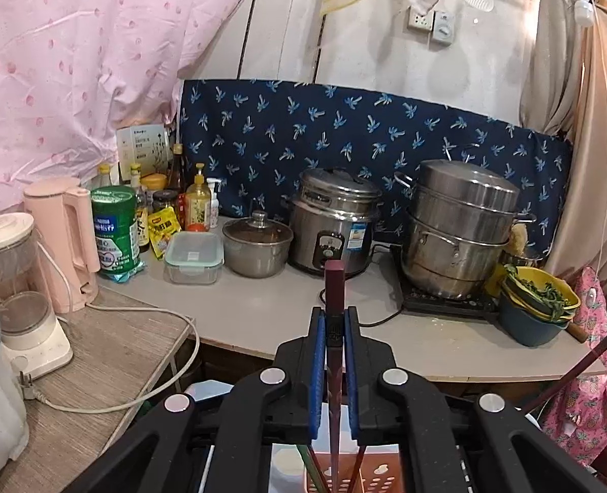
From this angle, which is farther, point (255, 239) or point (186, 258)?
point (255, 239)

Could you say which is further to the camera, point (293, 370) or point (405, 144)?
point (405, 144)

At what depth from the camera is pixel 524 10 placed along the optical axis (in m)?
0.734

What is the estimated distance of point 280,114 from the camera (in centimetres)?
96.1

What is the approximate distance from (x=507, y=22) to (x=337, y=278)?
1339 millimetres

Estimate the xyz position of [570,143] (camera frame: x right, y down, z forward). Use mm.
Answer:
(974, -373, 788)

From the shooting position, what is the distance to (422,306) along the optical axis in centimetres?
72.2

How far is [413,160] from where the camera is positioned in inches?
37.13

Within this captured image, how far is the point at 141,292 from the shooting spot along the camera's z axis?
0.659 m

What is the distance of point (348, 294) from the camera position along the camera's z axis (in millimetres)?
787

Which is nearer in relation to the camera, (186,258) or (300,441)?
(300,441)

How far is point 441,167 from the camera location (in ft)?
2.168

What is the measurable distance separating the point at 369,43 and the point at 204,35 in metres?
0.579

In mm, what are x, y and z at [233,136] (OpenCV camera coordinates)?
(-250, -378, 1026)

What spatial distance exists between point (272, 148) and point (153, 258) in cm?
52.8

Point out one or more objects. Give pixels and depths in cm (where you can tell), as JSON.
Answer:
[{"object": "blender", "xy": [12, 290]}, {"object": "rice cooker", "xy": [334, 224], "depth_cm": 77.6}, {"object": "dark red chopstick", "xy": [334, 279], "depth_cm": 11.0}, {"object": "pink kettle", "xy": [63, 240]}, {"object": "stacked steamer pot", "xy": [460, 229], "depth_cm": 64.3}, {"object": "counter", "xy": [384, 336]}]

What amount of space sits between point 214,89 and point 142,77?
0.281m

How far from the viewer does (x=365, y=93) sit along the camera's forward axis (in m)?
0.888
